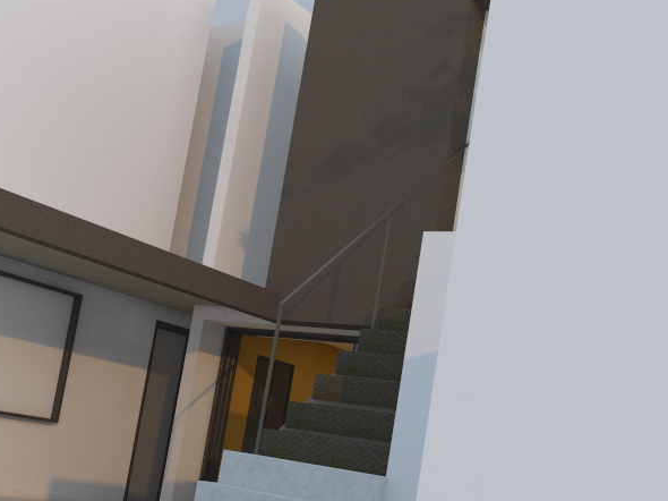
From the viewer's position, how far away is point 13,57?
933 centimetres

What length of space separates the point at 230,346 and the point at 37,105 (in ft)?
10.1

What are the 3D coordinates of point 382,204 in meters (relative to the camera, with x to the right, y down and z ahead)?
(0.43, -0.41, 9.04)

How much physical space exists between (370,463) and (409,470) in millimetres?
421

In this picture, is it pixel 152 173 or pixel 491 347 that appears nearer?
pixel 491 347

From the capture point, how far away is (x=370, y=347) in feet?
24.8

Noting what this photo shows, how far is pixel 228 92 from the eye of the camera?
12081 millimetres

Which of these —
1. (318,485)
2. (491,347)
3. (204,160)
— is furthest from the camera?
(204,160)

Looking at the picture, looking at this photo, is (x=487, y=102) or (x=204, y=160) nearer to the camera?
(x=487, y=102)

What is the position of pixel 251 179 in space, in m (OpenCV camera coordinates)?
(-0.89, -0.76, 10.90)

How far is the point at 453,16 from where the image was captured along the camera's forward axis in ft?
30.0

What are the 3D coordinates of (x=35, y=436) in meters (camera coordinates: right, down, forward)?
(-2.88, 1.80, 9.53)

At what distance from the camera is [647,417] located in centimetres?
116

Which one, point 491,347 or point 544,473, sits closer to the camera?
point 544,473

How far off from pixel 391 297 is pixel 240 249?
8.38ft

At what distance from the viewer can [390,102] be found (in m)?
9.29

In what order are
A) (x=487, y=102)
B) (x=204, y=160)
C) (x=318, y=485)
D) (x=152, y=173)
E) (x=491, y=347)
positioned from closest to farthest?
(x=491, y=347), (x=487, y=102), (x=318, y=485), (x=152, y=173), (x=204, y=160)

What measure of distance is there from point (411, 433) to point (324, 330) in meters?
3.78

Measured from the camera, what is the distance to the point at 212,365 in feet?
34.1

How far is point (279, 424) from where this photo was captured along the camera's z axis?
11.4 metres

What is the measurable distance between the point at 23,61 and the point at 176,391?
12.9 ft

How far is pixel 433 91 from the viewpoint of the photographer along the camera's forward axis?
356 inches

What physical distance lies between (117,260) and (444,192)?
114 inches
